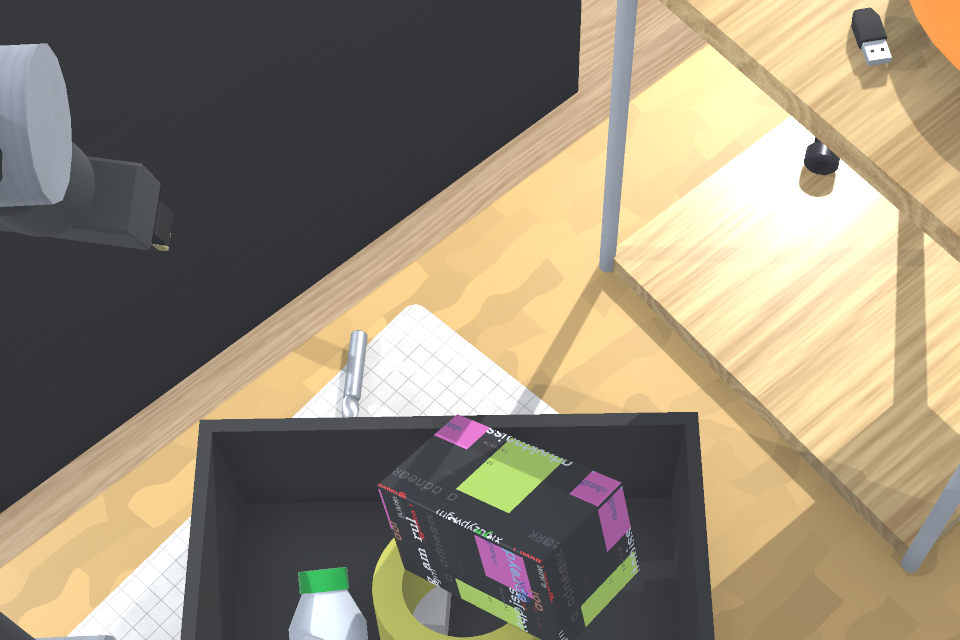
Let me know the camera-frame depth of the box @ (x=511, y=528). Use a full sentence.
The box @ (x=511, y=528) sits 0.851 m from the camera.
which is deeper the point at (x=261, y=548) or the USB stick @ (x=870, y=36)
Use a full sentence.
Between the point at (x=261, y=548) and the USB stick @ (x=870, y=36), the greater distance from the camera belongs to the point at (x=261, y=548).
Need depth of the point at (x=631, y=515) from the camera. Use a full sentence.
The point at (x=631, y=515) appears at a camera distance of 1.049 m.
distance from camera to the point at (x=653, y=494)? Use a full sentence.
Seen from the camera, the point at (x=653, y=494) lies at a depth of 1.049 m.
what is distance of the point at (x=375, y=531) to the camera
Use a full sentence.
By my estimate, the point at (x=375, y=531) is 1.049 m from the camera.
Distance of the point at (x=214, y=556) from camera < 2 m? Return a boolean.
true
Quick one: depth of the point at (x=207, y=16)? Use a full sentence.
The range from the camera to the point at (x=207, y=16) is 1.378 m.
